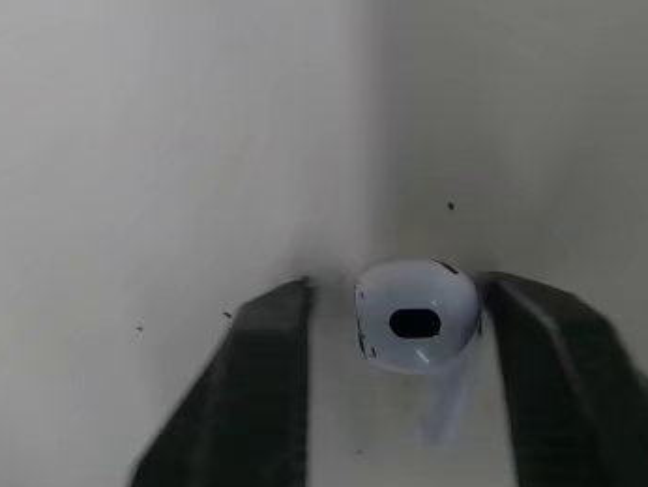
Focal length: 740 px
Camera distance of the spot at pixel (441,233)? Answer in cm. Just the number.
10.0
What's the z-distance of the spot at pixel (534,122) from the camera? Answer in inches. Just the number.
3.7
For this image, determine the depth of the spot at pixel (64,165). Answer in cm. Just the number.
10.0
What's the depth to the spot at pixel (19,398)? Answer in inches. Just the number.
4.6
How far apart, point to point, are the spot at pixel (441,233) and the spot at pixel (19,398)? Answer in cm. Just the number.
7.1
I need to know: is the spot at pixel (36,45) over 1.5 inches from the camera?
yes
